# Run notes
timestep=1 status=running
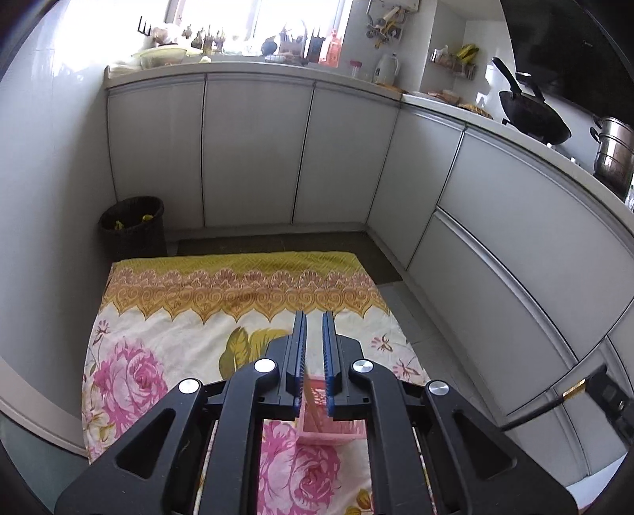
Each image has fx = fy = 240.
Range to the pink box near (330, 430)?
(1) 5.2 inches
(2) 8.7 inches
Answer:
2
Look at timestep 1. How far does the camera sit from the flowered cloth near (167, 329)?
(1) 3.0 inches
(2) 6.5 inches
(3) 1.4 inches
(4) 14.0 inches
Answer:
4
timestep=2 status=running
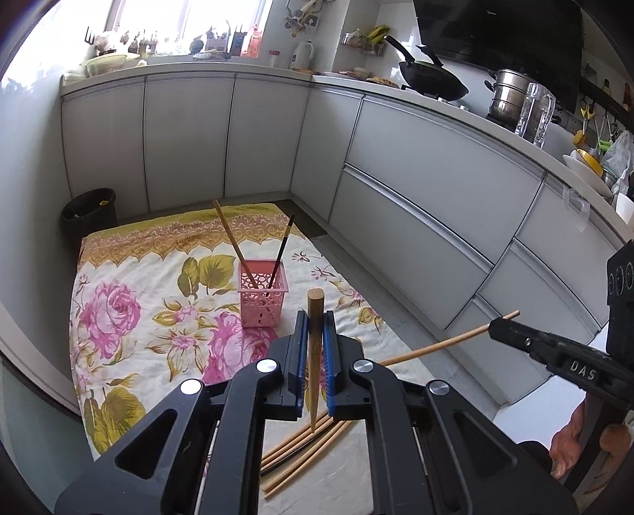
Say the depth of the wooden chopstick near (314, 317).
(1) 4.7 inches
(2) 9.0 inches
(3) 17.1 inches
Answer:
1
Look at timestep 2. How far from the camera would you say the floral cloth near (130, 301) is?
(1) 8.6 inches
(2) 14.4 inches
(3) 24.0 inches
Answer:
2
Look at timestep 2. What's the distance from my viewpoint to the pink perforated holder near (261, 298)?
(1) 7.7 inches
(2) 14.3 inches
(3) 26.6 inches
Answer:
2
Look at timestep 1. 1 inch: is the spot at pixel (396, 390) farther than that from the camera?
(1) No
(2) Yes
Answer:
2
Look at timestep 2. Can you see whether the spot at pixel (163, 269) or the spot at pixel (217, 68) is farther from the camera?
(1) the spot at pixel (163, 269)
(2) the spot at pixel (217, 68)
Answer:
2
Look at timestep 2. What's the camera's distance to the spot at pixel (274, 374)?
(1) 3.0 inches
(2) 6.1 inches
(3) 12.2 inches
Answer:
1
